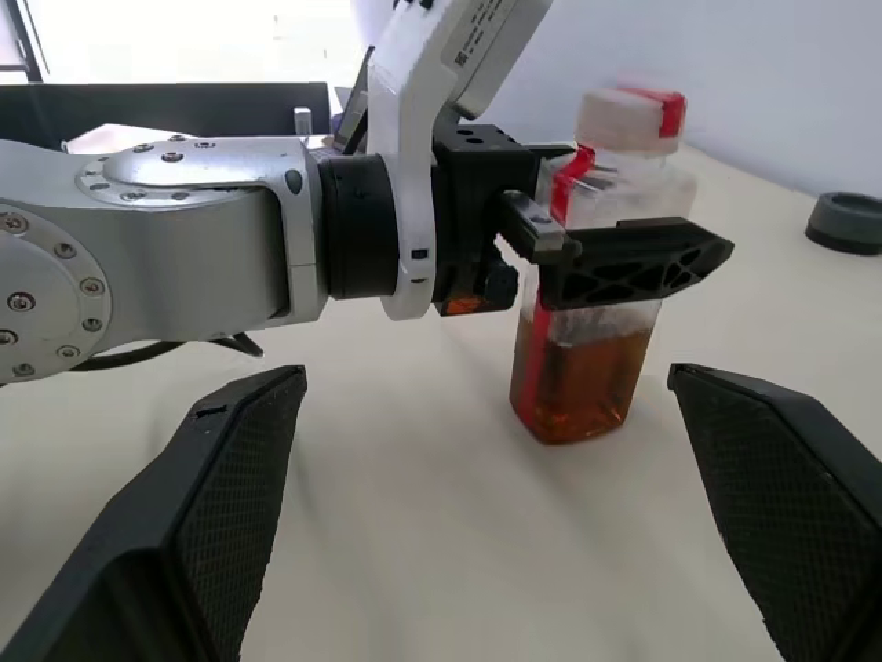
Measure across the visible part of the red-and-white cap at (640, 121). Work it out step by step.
True size ≈ 3.6 cm
Opposite edges: (579, 115), (682, 126)
Apparent size = √((682 - 579)² + (126 - 115)²) = 104 px
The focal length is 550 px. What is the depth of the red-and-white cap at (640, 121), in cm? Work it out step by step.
Depth = focal length · true size / apparent size = 550 · 3.6 / 104 = 19.0 cm
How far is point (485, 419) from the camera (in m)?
0.292
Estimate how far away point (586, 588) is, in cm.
21.3
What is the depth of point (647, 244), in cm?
18.0
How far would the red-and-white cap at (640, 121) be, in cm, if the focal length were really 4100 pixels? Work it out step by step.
Depth = focal length · true size / apparent size = 4100 · 3.6 / 104 = 141.9 cm
